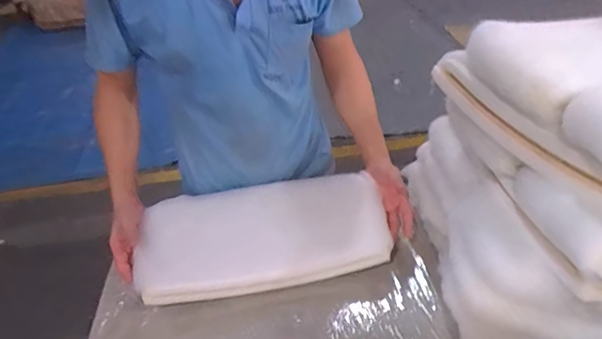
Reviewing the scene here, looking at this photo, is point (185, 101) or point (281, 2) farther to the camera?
point (185, 101)

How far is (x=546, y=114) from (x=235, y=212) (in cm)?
57.6

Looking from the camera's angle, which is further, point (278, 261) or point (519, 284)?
point (278, 261)

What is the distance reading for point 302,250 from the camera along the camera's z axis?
33.26 inches

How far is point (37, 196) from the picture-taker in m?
2.431

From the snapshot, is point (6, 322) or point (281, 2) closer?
point (281, 2)

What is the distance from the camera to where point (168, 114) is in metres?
0.993

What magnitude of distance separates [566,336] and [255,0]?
66.7cm

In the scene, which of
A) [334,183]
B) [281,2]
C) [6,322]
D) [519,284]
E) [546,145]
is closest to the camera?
[546,145]

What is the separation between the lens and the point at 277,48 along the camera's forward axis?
0.822m

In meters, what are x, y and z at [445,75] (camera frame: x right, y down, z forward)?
(0.226, -0.147, 0.706)

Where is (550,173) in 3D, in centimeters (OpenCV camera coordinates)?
(30.0, 0.5, 54.2)

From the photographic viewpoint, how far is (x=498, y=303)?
2.041ft

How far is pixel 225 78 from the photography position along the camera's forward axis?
86.6 cm

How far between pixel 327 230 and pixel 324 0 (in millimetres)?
430

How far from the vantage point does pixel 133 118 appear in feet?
3.272

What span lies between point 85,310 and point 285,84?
143.6cm

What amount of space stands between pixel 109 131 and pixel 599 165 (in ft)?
3.121

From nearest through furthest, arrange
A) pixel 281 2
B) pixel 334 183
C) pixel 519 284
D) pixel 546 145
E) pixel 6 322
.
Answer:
pixel 546 145
pixel 519 284
pixel 281 2
pixel 334 183
pixel 6 322

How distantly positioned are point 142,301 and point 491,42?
703 millimetres

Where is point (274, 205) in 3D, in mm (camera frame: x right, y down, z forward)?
(-54, 73, 912)

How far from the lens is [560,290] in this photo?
567 millimetres

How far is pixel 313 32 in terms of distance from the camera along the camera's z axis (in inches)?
33.82
